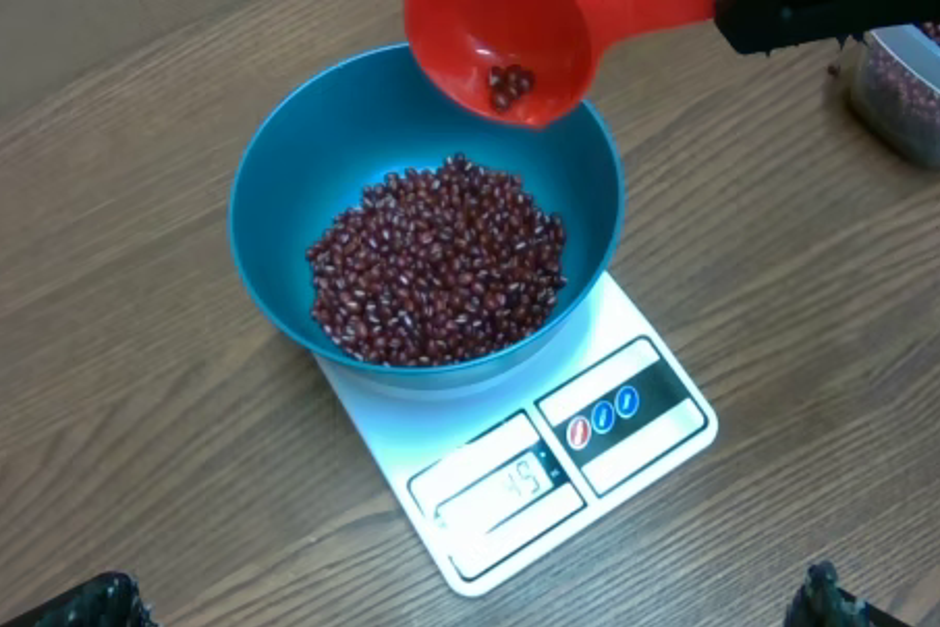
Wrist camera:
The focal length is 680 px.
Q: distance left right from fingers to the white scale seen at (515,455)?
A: right by 21 mm
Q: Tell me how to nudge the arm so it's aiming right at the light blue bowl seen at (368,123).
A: left by 53 mm; up by 37 mm
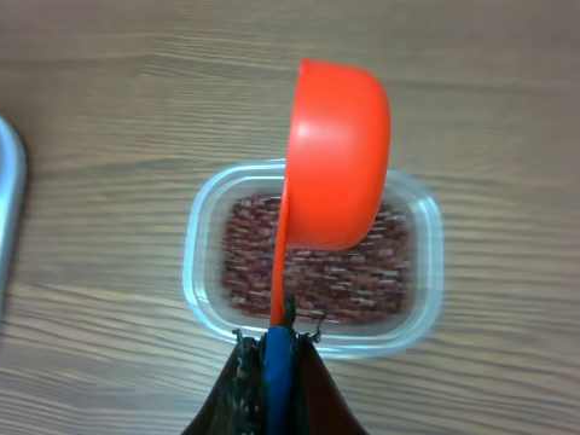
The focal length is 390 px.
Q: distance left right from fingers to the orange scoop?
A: right by 17 mm
